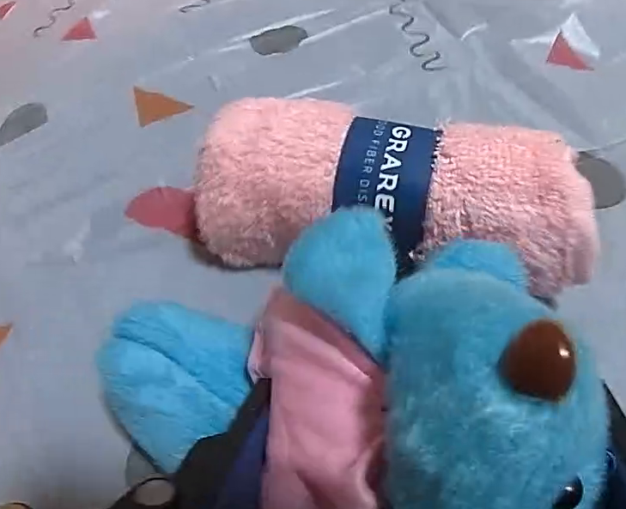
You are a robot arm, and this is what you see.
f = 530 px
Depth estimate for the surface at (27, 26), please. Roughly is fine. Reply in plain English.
The z-distance from the camera to the surface at (27, 26) is 29 cm.
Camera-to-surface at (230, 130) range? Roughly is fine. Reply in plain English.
In this image, the depth of the surface at (230, 130) is roughly 15 cm.
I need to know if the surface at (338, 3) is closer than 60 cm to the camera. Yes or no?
Yes
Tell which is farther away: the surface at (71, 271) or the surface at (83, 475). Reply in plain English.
Comparing how far the surface at (71, 271) and the surface at (83, 475) are from the camera, the farther is the surface at (71, 271).
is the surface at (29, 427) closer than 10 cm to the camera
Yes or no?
No
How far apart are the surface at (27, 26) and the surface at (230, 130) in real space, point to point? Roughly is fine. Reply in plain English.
Straight-line distance, the surface at (27, 26) to the surface at (230, 130): 25 cm.
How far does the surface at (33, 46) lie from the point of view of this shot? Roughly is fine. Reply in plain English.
The surface at (33, 46) sits 28 cm from the camera.
